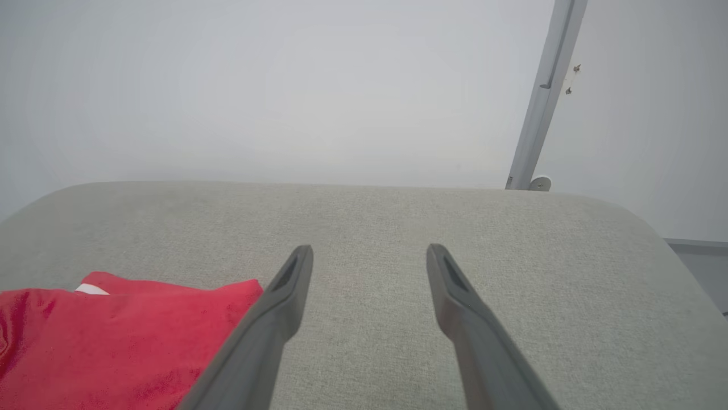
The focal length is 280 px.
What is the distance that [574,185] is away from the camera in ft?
2.093

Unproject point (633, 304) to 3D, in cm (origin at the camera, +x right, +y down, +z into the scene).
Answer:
(25.1, 9.3, 25.3)

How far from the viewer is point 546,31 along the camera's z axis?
439 mm

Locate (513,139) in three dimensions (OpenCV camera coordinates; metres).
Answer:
(0.290, -0.127, 0.544)

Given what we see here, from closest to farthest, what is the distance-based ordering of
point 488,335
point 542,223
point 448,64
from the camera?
point 488,335, point 542,223, point 448,64

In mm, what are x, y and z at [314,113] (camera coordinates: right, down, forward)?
(-96, -181, 557)

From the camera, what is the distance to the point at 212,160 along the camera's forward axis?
0.648 meters

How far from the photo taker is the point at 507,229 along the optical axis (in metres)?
0.340

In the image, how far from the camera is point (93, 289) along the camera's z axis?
0.281 meters

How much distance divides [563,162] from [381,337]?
1.949ft

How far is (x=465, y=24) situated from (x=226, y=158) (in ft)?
1.794

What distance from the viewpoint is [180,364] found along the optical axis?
200mm

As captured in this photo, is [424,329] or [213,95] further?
[213,95]

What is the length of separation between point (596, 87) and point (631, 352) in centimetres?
49.9

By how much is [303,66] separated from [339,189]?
0.245 meters

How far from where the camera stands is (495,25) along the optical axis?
438 mm

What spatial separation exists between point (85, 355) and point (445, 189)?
1.372ft

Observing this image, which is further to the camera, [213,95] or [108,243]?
[213,95]

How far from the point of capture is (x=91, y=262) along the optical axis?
35.3 cm

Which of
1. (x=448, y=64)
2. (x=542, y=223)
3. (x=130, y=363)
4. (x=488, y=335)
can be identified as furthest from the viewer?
(x=448, y=64)

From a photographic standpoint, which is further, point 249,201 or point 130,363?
point 249,201

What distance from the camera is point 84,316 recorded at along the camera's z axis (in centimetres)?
21.7

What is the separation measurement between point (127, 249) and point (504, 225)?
19.18 inches
